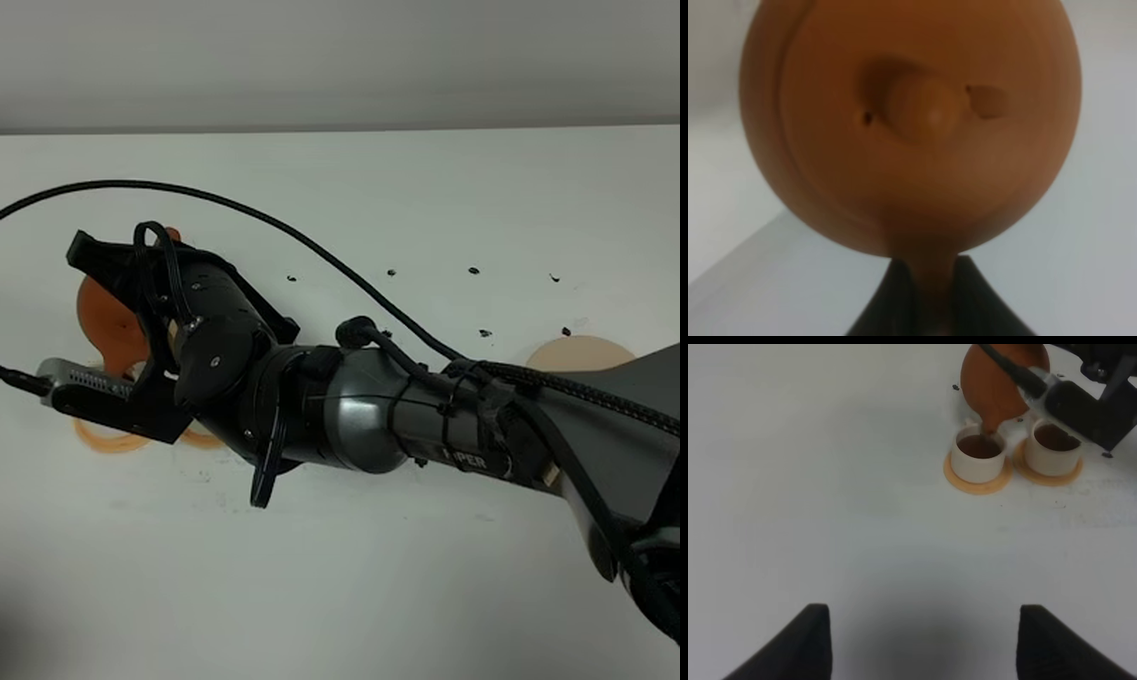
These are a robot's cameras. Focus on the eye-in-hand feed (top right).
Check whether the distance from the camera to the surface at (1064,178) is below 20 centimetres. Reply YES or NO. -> NO
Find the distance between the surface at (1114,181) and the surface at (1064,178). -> around 47 millimetres
